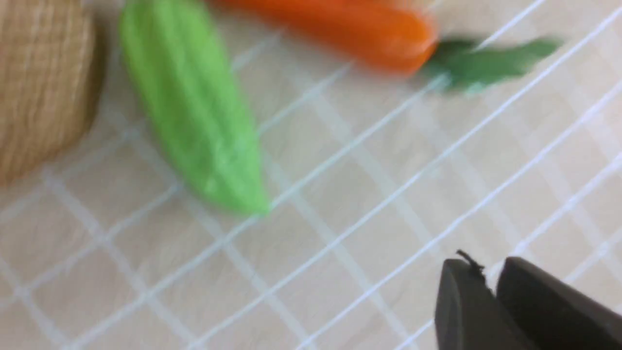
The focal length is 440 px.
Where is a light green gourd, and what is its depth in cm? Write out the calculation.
Position in the image: (182, 77)
Endpoints: (152, 125), (238, 89)
Span in the image = sqrt((238 - 152)**2 + (125 - 89)**2) = 93 px
Actual span ~ 4.6 cm
Depth = focal length * actual span / span in the image = 440 * 4.6 / 93 = 21.8 cm
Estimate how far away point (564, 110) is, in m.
0.289
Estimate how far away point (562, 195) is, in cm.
28.4
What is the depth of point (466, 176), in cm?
27.2
